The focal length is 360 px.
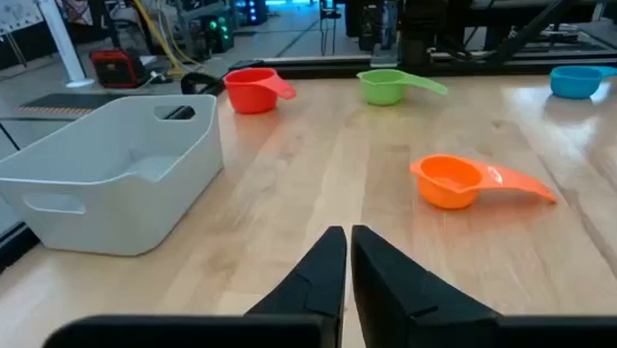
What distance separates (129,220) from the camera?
0.956 feet

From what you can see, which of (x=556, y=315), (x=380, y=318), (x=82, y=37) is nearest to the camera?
(x=380, y=318)

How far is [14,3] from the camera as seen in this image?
382.7 centimetres

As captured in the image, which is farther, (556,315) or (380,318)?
(556,315)

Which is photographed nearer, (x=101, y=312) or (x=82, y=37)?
(x=101, y=312)

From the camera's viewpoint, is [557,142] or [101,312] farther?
[557,142]

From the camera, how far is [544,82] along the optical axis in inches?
23.19

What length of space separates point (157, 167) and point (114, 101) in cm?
9.0

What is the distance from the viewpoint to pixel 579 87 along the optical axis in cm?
50.9

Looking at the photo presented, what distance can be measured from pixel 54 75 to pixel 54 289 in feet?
14.739

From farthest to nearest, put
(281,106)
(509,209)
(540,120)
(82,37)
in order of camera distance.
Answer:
(82,37) → (281,106) → (540,120) → (509,209)

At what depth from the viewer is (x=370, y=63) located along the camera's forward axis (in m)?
0.711

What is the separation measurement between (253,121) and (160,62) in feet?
11.498

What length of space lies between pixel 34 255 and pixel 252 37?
183.94 inches

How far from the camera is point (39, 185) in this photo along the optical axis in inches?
10.76

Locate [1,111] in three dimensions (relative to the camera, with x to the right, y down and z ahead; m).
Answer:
(-2.507, -0.506, 2.986)

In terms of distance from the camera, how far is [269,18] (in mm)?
5352

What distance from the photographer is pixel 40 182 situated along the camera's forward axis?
0.272 meters

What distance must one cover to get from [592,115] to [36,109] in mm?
3599

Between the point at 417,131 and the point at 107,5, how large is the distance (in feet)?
13.437

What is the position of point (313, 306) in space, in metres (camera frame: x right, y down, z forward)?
(0.001, 0.022, 0.060)

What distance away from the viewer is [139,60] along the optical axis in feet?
11.051

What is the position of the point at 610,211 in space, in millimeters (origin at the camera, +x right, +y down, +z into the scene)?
(265, 33, 304)
